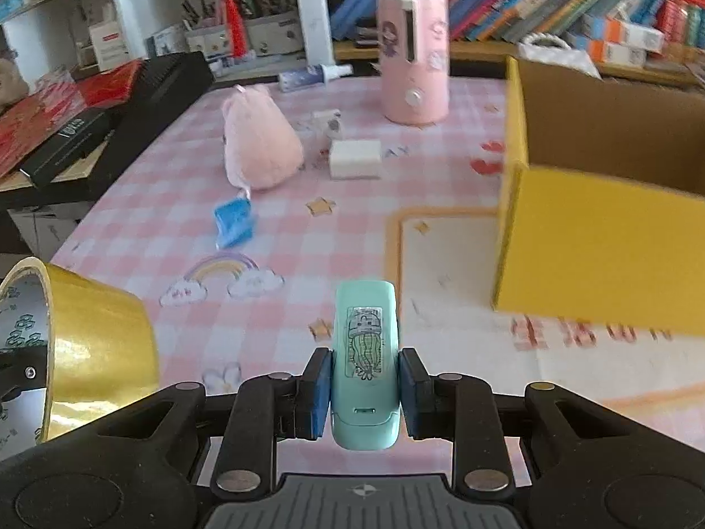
Towing the pink plush and the mint-green stapler away from the lens together, is the mint-green stapler the trailing one?
yes
In a NumPy image array indexed as img[row, col] with row 0 at the top, is the row index of the mint-green stapler smaller than that of the pink cylinder seen at (414, 57)?
no
Would it be wrong to deny that the pink plush is to the left of the pink cylinder seen at (414, 57), from the camera's perspective?
yes
Comparing closeness to the camera, which of these claims is a mistake: the mint-green stapler is nearer or the pink plush is nearer?
the pink plush is nearer
Seen from in front of a backlit sign showing this photo, does the pink plush appear to the right or left of the pink cylinder seen at (414, 57)?
left
